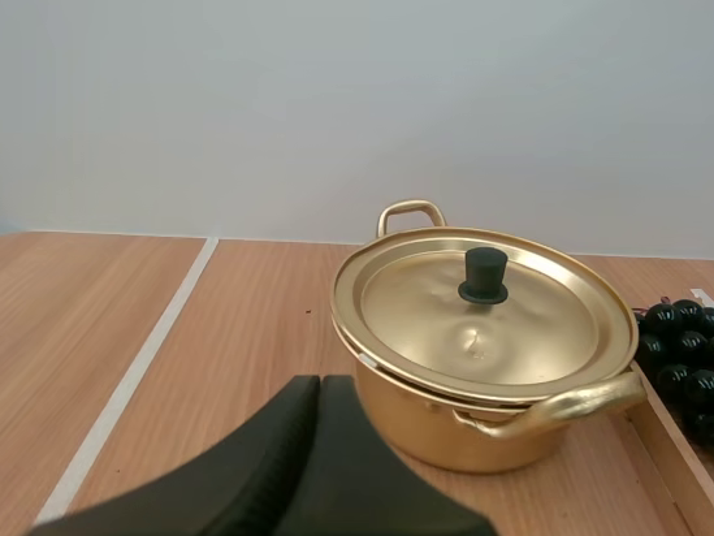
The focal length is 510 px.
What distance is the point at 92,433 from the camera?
0.954 feet

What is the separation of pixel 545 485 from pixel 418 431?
78 millimetres

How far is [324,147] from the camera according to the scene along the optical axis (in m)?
0.455

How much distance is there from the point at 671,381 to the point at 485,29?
0.958 feet

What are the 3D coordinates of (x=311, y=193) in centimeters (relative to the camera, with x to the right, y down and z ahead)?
(-4.2, -7.0, 47.8)

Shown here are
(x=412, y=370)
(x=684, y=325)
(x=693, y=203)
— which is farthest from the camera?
(x=693, y=203)

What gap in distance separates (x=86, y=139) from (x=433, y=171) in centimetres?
31.2

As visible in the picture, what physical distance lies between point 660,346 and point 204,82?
0.398 meters

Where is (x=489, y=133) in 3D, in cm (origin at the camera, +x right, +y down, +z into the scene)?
(11.7, -11.8, 44.1)

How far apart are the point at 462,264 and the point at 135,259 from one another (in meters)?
0.304

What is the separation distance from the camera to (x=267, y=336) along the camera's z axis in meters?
0.373

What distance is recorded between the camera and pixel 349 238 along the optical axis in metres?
0.500

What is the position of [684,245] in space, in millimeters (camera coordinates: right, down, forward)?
(327, -23, 488)

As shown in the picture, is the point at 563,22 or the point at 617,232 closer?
the point at 563,22

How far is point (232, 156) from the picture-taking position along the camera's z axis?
463 mm

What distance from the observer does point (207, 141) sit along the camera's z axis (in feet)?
1.498

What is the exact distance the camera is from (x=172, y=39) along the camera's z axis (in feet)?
1.357

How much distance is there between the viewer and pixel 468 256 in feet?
0.907

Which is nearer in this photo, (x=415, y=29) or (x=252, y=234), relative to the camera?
(x=415, y=29)

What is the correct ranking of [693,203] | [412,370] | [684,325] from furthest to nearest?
[693,203]
[684,325]
[412,370]

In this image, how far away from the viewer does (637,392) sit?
0.653ft

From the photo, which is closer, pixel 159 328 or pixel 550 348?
pixel 550 348

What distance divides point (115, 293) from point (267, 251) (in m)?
0.136
